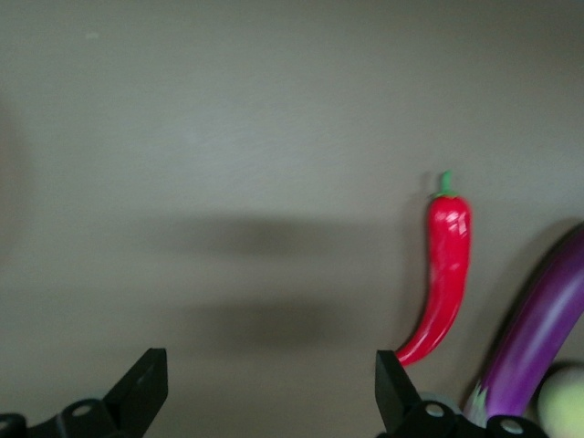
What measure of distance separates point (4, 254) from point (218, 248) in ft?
0.53

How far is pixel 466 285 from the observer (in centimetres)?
30.1

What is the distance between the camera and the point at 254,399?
0.965 feet

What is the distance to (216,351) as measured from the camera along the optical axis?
0.29m

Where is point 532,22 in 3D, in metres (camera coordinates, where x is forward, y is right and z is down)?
(0.281, 0.190, -0.161)

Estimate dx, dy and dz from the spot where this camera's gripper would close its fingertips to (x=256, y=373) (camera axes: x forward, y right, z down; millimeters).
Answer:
(128, -21, 63)

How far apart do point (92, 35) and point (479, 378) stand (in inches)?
16.50

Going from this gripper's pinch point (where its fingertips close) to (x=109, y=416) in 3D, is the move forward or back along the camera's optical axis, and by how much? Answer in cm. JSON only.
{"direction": "back", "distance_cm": 6.3}

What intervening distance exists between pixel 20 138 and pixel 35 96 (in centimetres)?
3.3

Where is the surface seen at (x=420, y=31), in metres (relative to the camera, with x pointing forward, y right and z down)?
(0.275, 0.098, -0.150)

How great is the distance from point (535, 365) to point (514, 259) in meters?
0.09

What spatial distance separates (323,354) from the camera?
0.970 ft

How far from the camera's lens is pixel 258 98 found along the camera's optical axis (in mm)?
269

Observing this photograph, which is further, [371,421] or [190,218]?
[371,421]

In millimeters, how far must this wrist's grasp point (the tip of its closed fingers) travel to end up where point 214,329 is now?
135

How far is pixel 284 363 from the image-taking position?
0.962 ft

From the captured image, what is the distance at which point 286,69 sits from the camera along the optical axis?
0.27 meters

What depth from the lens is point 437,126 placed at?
0.931 ft

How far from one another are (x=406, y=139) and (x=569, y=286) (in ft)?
0.57

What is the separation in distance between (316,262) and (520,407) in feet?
0.67

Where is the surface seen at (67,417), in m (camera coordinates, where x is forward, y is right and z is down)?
(0.100, -0.065, 0.055)

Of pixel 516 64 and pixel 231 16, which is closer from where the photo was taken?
pixel 231 16

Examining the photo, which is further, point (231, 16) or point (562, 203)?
point (562, 203)

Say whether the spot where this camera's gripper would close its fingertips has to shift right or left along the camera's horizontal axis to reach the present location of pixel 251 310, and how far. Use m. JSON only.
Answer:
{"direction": "left", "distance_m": 0.025}

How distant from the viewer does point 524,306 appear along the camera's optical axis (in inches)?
11.49
